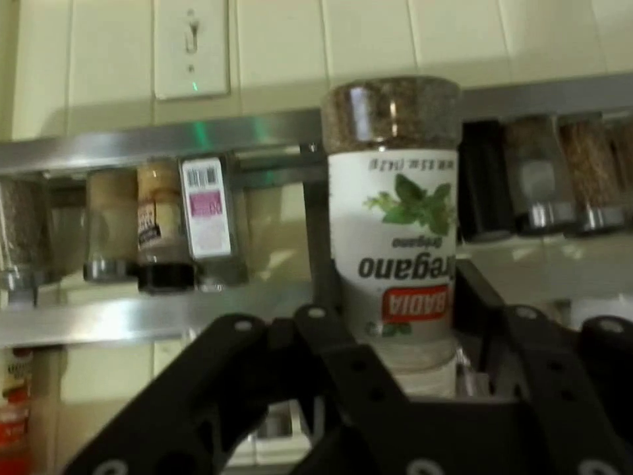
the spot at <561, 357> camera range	0.101 m
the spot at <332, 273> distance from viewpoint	0.150 m
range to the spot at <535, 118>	0.369 m
